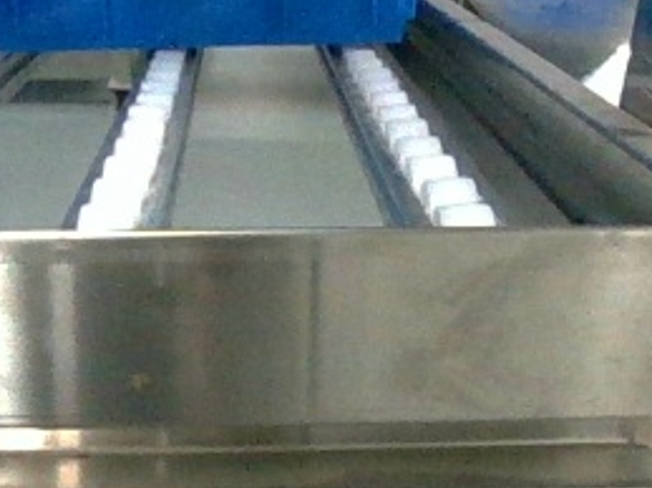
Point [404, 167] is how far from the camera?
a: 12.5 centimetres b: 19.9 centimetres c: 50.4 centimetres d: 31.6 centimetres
c

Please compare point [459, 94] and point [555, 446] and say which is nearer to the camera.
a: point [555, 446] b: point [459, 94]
a

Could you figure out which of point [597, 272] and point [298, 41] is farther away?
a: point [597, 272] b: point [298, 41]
b

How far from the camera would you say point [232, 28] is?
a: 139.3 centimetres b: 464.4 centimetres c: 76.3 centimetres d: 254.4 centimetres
c

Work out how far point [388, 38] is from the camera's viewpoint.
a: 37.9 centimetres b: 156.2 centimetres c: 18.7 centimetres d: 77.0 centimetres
d

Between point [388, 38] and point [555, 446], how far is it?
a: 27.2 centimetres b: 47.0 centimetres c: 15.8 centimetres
b

